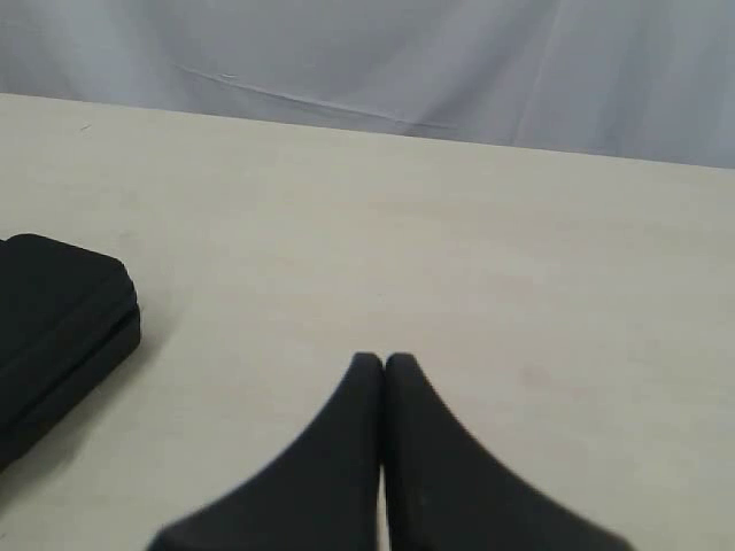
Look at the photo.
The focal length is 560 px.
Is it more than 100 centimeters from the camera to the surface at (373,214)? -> no
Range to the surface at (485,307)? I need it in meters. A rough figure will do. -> 0.41 meters
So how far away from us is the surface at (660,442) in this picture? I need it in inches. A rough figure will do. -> 13 inches
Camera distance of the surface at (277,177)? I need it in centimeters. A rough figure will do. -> 56 centimeters
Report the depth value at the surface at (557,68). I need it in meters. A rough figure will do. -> 0.86 meters
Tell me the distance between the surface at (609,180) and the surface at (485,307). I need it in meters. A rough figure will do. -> 0.27 meters
